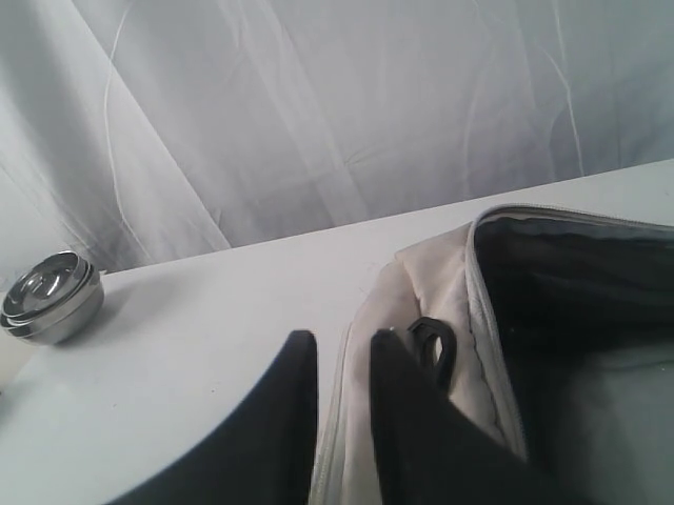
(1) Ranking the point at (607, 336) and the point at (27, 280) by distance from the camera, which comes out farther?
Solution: The point at (27, 280).
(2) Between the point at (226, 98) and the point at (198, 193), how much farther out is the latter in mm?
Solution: 111 mm.
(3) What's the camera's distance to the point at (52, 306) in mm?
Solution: 648 mm.
